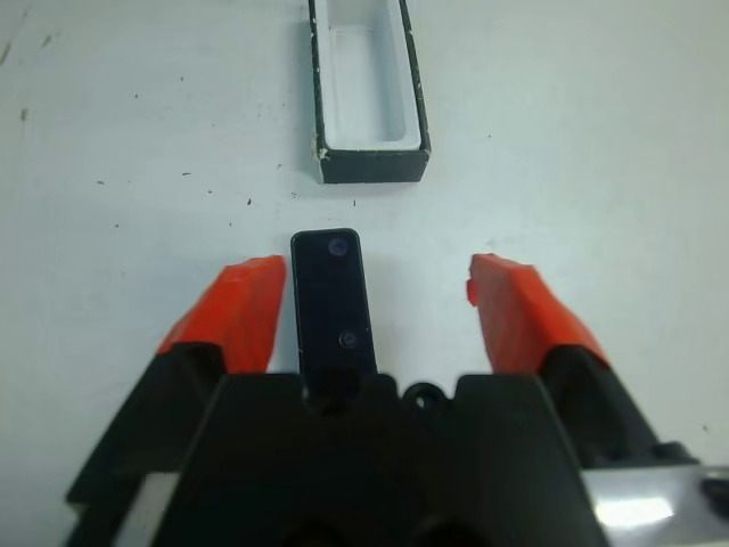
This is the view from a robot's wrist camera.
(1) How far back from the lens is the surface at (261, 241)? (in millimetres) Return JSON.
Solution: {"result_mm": 148}
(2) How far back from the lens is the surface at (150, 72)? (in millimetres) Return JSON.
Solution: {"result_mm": 164}
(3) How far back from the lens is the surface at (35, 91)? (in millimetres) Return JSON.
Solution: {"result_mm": 154}
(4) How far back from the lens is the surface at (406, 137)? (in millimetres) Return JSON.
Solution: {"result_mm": 146}
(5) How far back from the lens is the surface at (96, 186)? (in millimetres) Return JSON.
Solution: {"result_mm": 145}
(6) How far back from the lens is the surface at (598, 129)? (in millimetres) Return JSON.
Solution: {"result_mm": 187}
